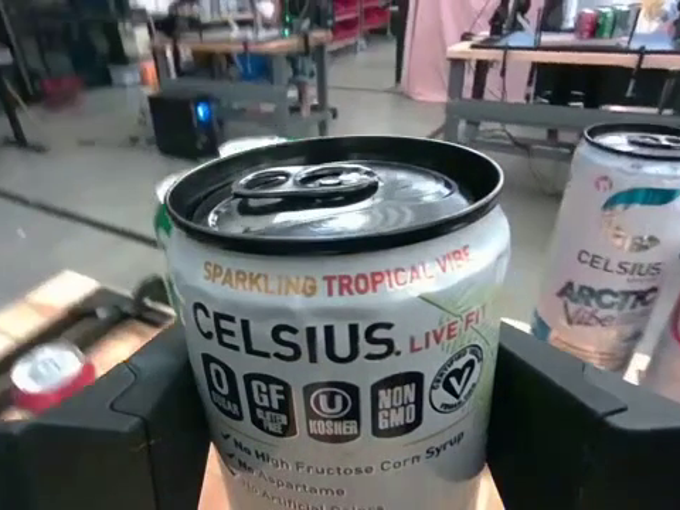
Operator: What's the straight distance from the spot at pixel (210,366) over to the spot at pixel (400,393)?
Options: 29 mm | 16 mm | 53 mm
Robot: 29 mm
Operator: Camera-to-spot at pixel (344,449) range?
Options: 250 mm | 477 mm | 69 mm | 131 mm
Robot: 69 mm
Operator: Compute the depth of the spot at pixel (400,393) in camera coordinates.
Options: 16 mm | 33 mm | 133 mm | 66 mm
Robot: 66 mm
Operator: Please compute the straight-line distance between the spot at pixel (652,259) and the spot at pixel (519,201).
Options: 1053 mm | 1670 mm | 664 mm | 2648 mm
Robot: 2648 mm
Operator: Quick check: how far is the spot at pixel (548,255) from the spot at pixel (231,329)?
Options: 244 mm | 505 mm | 1049 mm
Robot: 244 mm
